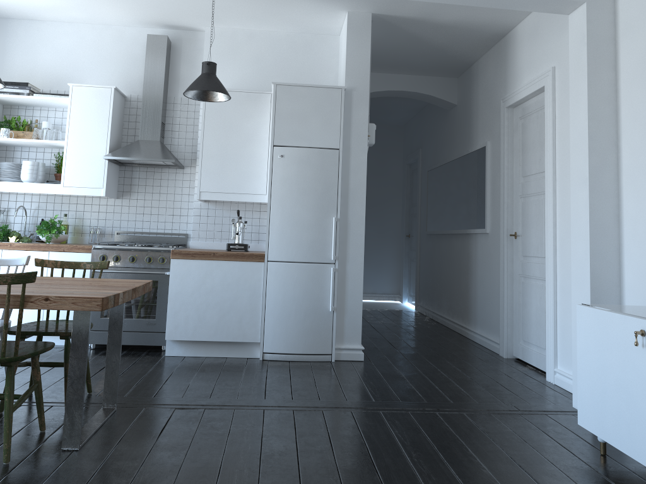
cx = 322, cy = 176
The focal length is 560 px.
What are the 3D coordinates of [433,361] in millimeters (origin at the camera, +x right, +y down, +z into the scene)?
(965, 1619, 4841)

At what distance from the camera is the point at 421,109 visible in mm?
8749

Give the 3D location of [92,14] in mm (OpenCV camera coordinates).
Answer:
(-2239, -1571, 5393)

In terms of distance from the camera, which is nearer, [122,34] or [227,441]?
[227,441]

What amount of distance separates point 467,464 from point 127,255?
10.8 ft

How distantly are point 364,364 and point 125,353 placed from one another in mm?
2004

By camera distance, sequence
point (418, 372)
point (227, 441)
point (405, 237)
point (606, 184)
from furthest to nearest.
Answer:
point (405, 237)
point (418, 372)
point (606, 184)
point (227, 441)

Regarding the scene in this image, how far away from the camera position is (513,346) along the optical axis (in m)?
5.10

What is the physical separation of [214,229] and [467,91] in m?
3.37

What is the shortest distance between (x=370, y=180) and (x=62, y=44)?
18.5 ft

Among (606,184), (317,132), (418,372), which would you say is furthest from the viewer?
(317,132)

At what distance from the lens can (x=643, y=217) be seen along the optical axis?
3294mm

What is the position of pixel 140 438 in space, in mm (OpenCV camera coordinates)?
(-908, 1307, 2763)

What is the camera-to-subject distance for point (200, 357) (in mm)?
4645

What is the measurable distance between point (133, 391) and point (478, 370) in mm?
2696

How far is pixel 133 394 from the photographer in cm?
351

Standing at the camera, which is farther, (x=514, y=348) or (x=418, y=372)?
(x=514, y=348)

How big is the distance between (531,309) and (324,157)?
2.21 meters

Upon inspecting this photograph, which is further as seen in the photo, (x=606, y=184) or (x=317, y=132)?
(x=317, y=132)

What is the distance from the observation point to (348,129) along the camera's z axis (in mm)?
4962

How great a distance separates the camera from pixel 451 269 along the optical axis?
687 centimetres

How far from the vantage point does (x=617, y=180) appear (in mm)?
3557

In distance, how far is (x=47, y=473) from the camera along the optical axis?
7.64 ft
